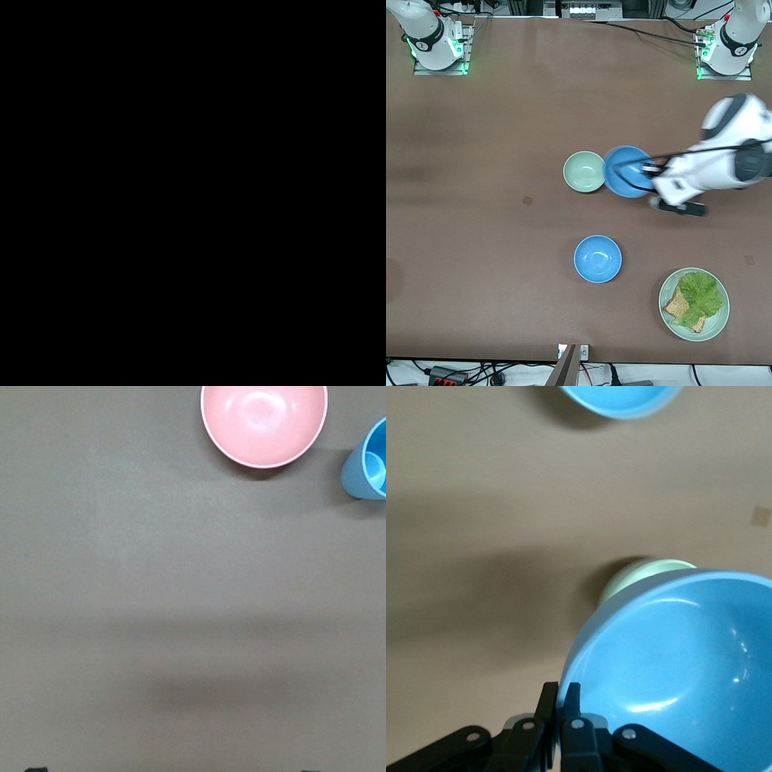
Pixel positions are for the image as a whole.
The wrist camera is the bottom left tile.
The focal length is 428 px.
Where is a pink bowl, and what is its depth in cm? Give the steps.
Location: (263, 408)
Opposite edges: (202, 413), (325, 413)
Size in the image = 325 - 202 = 123 px
Real size: about 13.4 cm
Distance from the camera = focal length * real size / size in the image = 428 * 13.4 / 123 = 46.6 cm
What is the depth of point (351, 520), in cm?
52.8
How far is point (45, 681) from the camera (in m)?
0.555
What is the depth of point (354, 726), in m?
0.575
